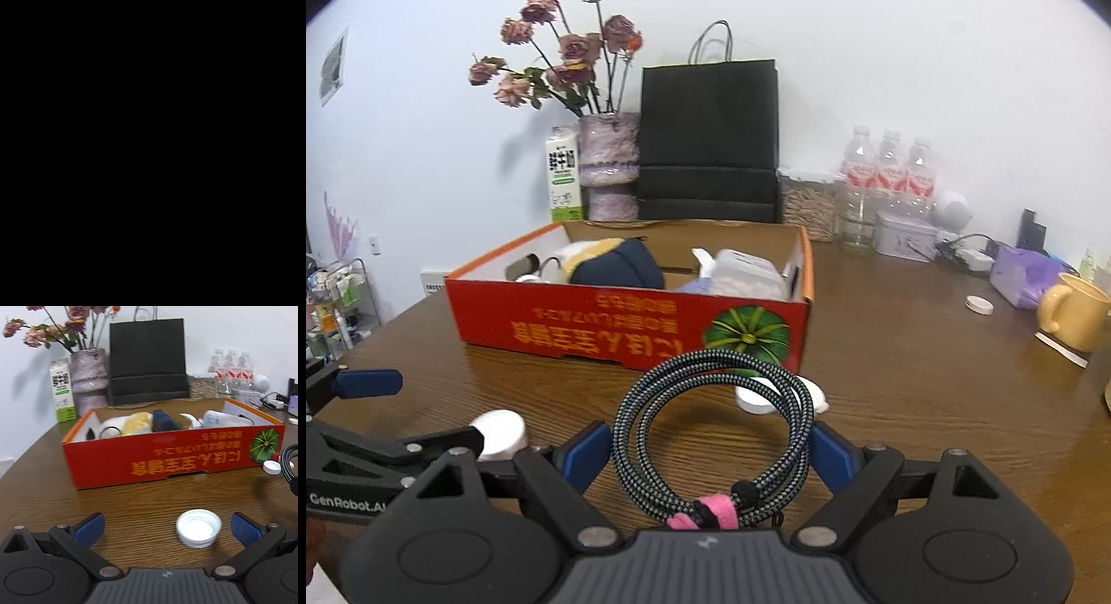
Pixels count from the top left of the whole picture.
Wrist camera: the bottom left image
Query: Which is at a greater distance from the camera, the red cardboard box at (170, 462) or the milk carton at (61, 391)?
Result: the milk carton
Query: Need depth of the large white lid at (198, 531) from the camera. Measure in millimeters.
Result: ~174 mm
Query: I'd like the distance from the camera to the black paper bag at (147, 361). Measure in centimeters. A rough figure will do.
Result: ~59 cm
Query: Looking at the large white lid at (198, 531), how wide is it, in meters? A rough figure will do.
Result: ~0.04 m
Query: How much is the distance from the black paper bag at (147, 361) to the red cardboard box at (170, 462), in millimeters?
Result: ~478 mm
